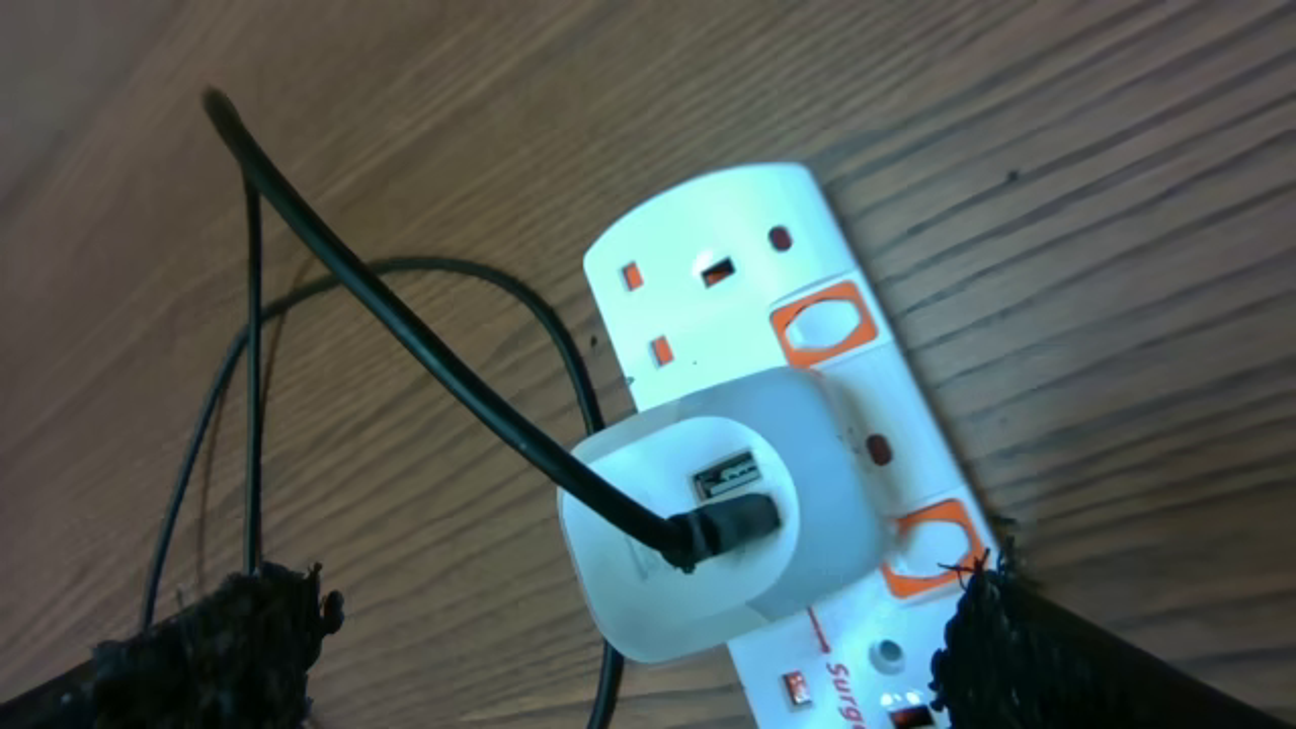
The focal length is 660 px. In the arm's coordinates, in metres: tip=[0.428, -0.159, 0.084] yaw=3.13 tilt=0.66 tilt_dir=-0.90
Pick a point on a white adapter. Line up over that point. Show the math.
White adapter: at (754, 436)
Going straight down, the gripper lands at: (718, 557)
Error right in the image ≈ 0.007 m
Error up in the image ≈ 0.023 m
Image right, in the arm's axes = (cos(yaw), sin(yaw)) = (cos(3.13), sin(3.13)) = (-1.000, 0.012)
Image up, in the arm's axes = (-sin(yaw), cos(yaw)) = (-0.012, -1.000)
Move = error right × image right + error up × image up = 0.007 × (-1.000, 0.012) + 0.023 × (-0.012, -1.000) = (-0.007, -0.023) m
New position = tip + move = (0.428, -0.159) + (-0.007, -0.023) = (0.421, -0.182) m
Distance to move = √((-0.007)² + (-0.023)²) = 0.024 m
Already lined up (within 0.02 m)? 0.024 ≥ 0.02, so no
